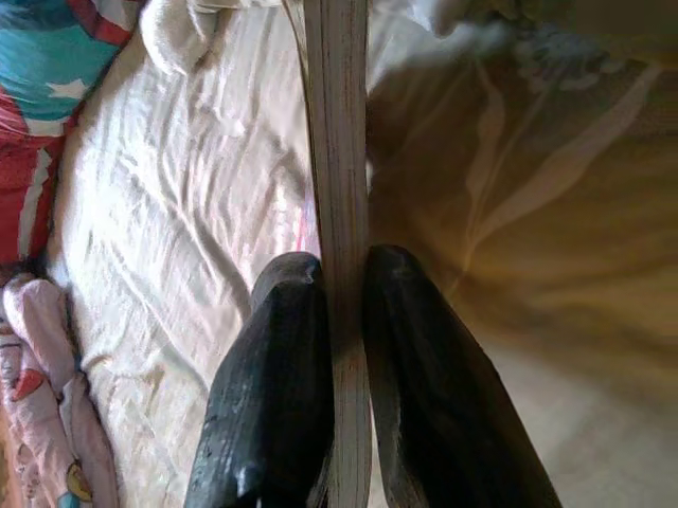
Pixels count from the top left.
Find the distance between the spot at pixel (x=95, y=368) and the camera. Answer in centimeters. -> Roughly 71.5 centimetres.
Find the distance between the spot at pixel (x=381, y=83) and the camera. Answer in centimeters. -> Roughly 25.8 centimetres.
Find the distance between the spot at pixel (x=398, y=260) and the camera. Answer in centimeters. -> Roughly 8.1 centimetres.
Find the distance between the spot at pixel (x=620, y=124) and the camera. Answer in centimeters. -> Roughly 16.4 centimetres.
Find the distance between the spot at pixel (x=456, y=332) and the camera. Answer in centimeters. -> Roughly 6.6 centimetres.
